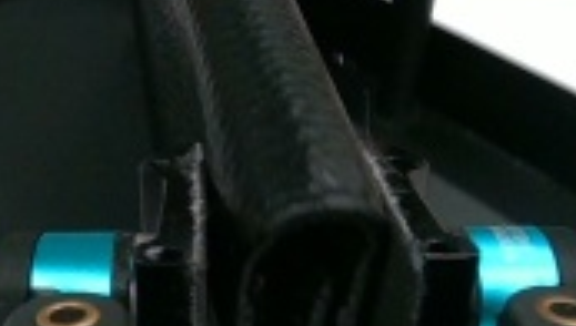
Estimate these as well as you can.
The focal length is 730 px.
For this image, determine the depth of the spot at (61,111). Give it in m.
Approx. 0.238 m.
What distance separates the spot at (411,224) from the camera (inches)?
Approx. 3.6 in.
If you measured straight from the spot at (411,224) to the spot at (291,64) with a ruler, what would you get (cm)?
Approx. 3.3 cm.
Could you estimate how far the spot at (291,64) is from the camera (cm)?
Approx. 11.0 cm.
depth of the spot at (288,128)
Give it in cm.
Approx. 9.6 cm.
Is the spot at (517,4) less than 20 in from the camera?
Yep.
